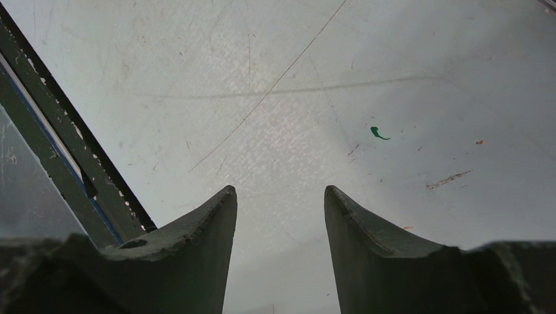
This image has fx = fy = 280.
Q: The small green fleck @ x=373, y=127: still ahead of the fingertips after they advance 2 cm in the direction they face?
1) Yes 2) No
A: 1)
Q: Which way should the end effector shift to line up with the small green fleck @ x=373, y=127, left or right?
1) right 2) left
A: 1)
